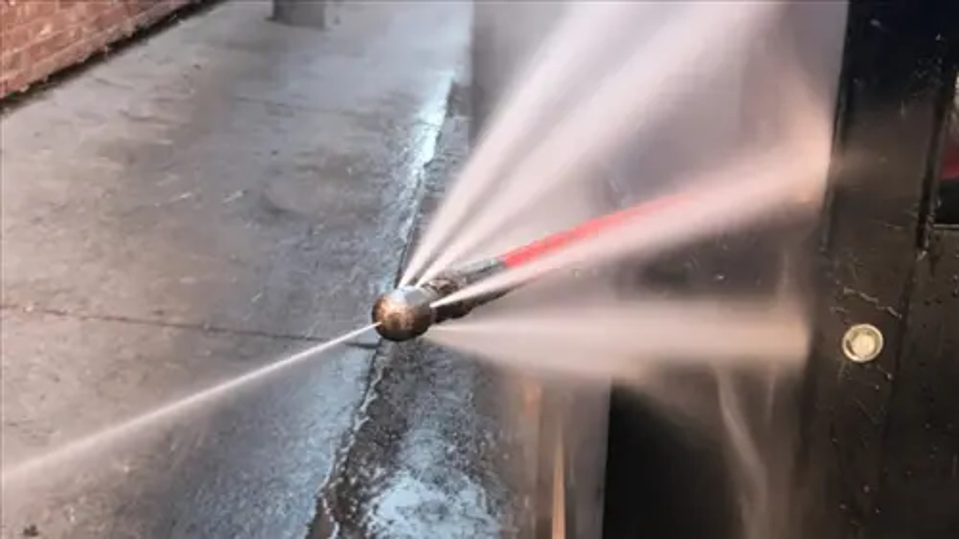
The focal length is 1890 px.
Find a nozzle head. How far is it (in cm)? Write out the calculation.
Position in the image: (403, 313)
Edges: (376, 327), (436, 298)
Apparent size = √((436 − 376)² + (327 − 298)²) = 67 px
Physical size ≈ 5.0 cm
Distance from the camera = focal length × physical size ÷ apparent size = 1890 × 5.0 ÷ 67 = 141.0 cm
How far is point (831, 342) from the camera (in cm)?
137.4
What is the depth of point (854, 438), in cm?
140.2
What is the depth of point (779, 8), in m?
1.286
